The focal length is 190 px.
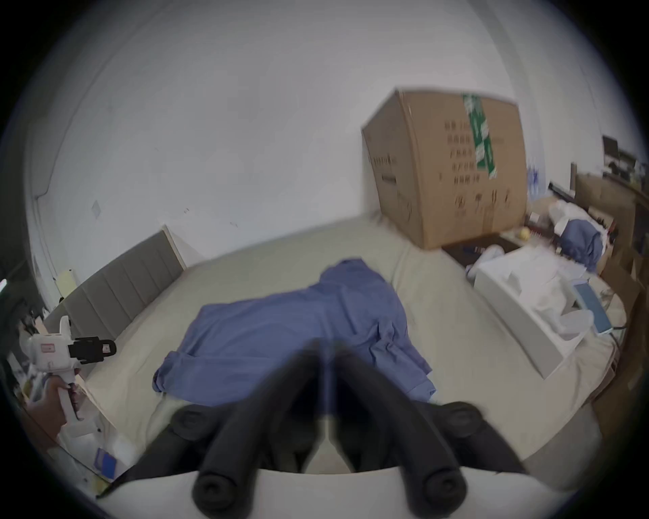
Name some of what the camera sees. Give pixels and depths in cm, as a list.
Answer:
- shirt [299,327]: 42.7 cm

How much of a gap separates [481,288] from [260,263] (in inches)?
33.05

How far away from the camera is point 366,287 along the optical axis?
1.505ft

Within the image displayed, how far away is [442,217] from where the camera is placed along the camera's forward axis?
0.526 metres

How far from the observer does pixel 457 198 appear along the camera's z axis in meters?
0.492

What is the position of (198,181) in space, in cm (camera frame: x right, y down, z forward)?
(-84.5, -52.7, 104.2)

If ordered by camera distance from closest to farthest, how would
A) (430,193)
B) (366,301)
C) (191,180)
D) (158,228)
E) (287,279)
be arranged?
(366,301) → (430,193) → (287,279) → (191,180) → (158,228)

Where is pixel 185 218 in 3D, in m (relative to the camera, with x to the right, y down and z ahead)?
(-1.024, -0.305, 1.156)

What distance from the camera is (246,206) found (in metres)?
1.128

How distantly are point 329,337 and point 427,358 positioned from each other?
0.197m

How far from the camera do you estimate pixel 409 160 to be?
1.640 ft

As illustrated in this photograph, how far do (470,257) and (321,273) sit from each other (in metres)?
0.468

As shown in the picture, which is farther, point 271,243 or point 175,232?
point 175,232

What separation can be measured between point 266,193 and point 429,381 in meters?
1.167

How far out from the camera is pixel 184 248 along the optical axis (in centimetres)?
126.2

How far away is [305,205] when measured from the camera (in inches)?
44.40

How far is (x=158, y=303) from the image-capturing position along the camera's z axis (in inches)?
31.50

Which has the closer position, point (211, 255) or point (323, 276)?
point (323, 276)
